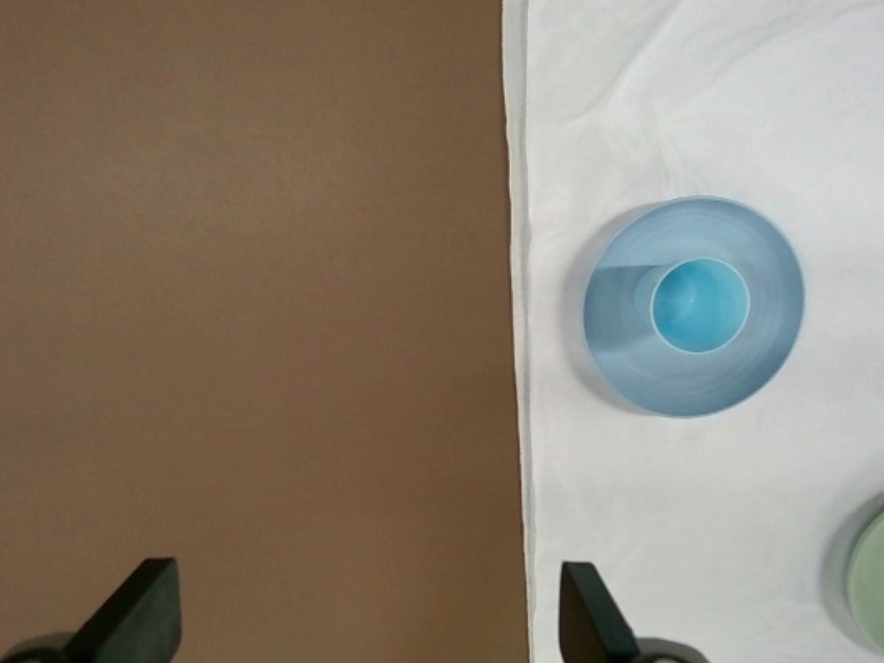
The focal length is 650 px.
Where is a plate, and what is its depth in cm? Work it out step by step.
Pixel: (622, 339)
Endpoints: (582, 307), (802, 307)
Apparent size = 802 - 582 = 220 px
True size ≈ 19.9 cm
Depth = focal length * true size / apparent size = 650 * 19.9 / 220 = 58.8 cm
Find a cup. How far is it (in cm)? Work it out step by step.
Pixel: (701, 304)
Endpoints: (643, 317), (747, 295)
Apparent size = sqrt((747 - 643)^2 + (317 - 295)^2) = 106 px
True size ≈ 9.0 cm
Depth = focal length * true size / apparent size = 650 * 9.0 / 106 = 55.2 cm
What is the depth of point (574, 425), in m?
0.622
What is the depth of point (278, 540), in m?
0.650
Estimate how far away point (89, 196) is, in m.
0.585
